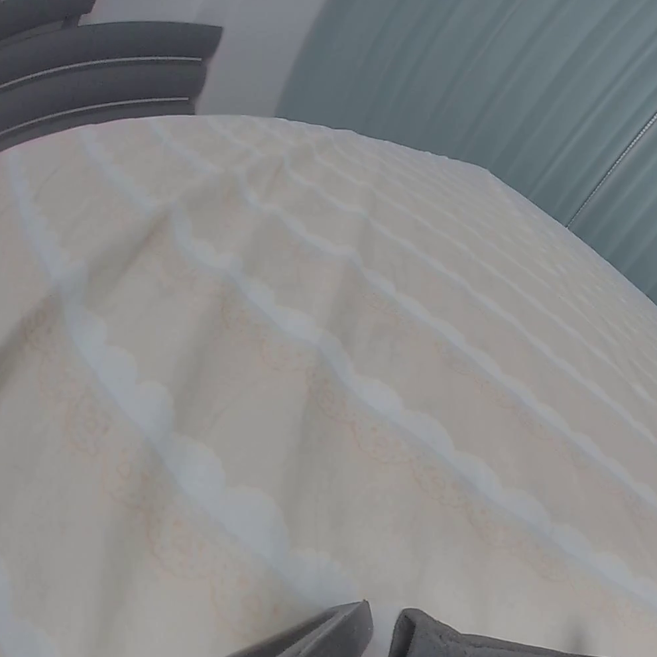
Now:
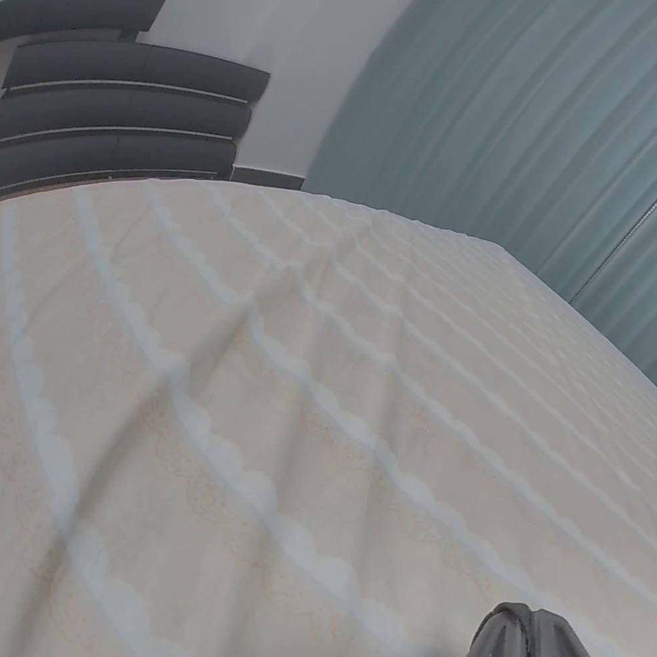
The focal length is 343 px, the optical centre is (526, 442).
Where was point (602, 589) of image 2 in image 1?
[632, 519]
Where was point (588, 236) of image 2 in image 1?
[579, 155]
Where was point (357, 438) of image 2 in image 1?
[296, 335]
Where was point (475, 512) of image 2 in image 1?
[463, 424]
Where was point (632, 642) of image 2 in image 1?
out of view
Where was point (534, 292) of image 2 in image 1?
[524, 210]
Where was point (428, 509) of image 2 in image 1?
[396, 420]
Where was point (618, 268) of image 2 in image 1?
[614, 188]
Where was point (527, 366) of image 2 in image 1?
[521, 272]
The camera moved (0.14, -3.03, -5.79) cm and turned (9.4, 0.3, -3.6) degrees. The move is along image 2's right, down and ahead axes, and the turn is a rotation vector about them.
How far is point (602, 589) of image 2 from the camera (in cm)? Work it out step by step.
In image 1: (632, 519)
Lens distortion: too large to triangulate
Depth by eye ≈ 25.3 cm
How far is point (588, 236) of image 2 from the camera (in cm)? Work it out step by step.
In image 1: (579, 155)
Lens distortion: too large to triangulate
Depth by eye ≈ 126.3 cm
